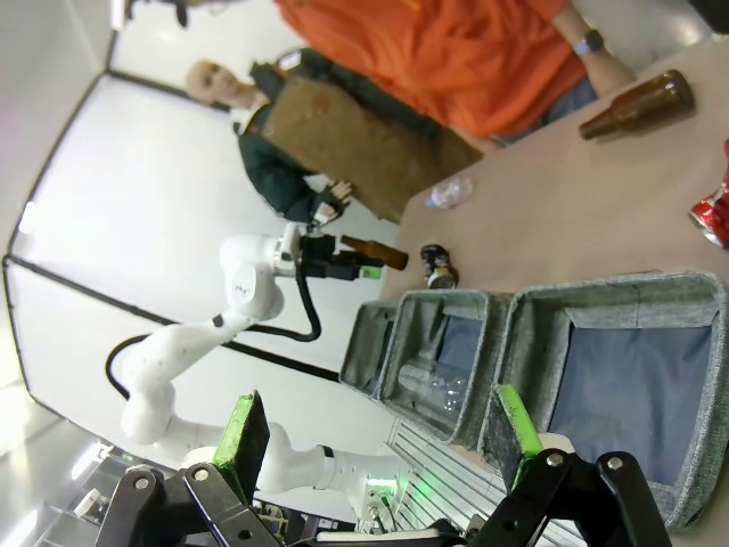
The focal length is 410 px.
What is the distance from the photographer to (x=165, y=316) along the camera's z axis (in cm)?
140.5

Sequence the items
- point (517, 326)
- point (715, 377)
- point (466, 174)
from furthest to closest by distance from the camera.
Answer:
point (466, 174) → point (517, 326) → point (715, 377)

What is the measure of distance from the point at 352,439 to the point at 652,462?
4.660ft

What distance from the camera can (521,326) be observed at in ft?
1.604

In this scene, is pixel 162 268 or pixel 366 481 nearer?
pixel 366 481

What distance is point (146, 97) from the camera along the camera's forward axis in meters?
1.466

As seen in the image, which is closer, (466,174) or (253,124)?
(466,174)

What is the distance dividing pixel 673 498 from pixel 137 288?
1.601 m

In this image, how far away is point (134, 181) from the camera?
1.424 meters

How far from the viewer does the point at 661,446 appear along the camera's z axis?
30.4cm

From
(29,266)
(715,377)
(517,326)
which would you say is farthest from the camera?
(29,266)

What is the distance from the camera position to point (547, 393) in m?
0.480

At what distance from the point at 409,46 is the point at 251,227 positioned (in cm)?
101.7

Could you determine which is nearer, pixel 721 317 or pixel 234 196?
pixel 721 317

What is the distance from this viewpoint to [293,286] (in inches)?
60.68

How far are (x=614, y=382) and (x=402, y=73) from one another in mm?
638

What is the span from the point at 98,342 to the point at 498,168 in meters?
1.555

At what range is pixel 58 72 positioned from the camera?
116.0cm

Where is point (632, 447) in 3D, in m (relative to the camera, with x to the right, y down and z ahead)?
(0.272, 0.168, 0.337)

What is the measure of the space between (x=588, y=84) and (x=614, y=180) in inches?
11.02

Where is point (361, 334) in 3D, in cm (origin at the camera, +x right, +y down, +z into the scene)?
(-0.9, 13.8, 108.4)

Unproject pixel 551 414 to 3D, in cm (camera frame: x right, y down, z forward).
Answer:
(23.5, 16.6, 46.8)

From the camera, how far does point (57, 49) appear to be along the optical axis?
1.078m
